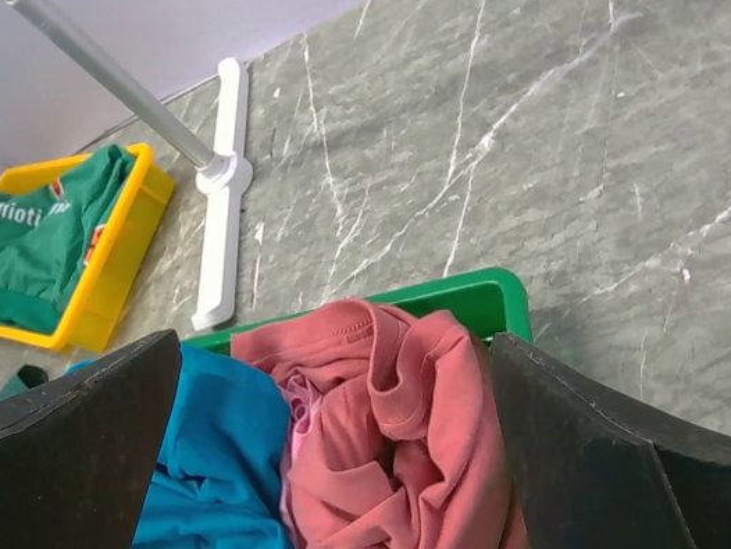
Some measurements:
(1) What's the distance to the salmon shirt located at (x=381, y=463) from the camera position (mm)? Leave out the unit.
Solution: 289
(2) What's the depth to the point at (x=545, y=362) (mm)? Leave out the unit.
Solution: 117
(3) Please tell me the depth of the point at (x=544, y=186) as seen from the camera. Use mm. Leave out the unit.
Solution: 404
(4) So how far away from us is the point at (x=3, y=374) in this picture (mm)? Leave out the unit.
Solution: 675
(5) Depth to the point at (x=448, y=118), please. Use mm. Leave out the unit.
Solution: 482
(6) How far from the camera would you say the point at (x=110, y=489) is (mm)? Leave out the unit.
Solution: 108
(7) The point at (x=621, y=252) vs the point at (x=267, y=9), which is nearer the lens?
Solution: point at (x=621, y=252)
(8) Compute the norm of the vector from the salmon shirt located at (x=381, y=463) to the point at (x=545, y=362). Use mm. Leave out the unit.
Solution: 192
